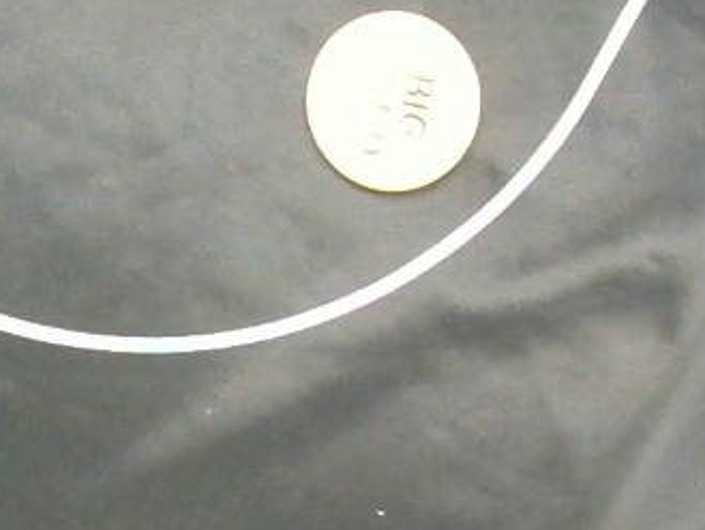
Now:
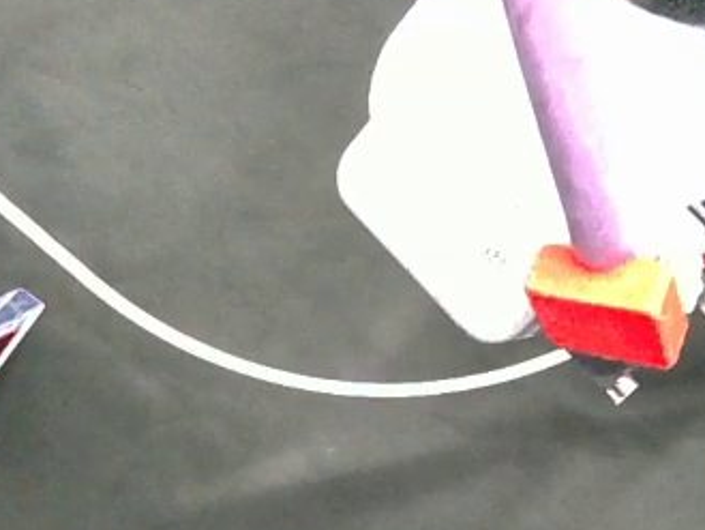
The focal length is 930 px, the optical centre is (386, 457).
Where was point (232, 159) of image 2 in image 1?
[30, 117]
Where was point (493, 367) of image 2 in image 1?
[365, 284]
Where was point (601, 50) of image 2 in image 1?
moved
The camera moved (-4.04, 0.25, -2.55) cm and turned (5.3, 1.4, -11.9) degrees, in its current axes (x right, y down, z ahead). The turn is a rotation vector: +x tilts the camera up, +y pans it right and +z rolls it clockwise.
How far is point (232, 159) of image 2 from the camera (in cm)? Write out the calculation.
Match in image 1: (30, 117)
Lens distortion: small
With the camera's turn undone = (30, 117) rotated by (-5.3, -1.4, 11.9) degrees = (83, 143)
Disparity in x = 83 - 232 = -149 px
Pixels from centre = 83 - 386 = -303 px
Depth = (focal length × move right - pixels from centre × move ahead) / disparity = (930 × (-4.04) - (-303) × (-2.55)) / (-149) = (-3757.2 - 772.65) / (-149) = -4529.85 / (-149) = 30.4 cm
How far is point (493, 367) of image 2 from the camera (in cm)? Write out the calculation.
Match in image 1: (365, 284)
Lens distortion: small
With the camera's turn undone = (365, 284) rotated by (-5.3, -1.4, 11.9) degrees = (370, 368)
Disparity in x = 370 - 493 = -123 px
Pixels from centre = 370 - 386 = -16 px
Depth = (focal length × move right - pixels from centre × move ahead) / disparity = (930 × (-4.04) - (-16) × (-2.55)) / (-123) = (-3757.2 - 40.8) / (-123) = -3798 / (-123) = 30.9 cm
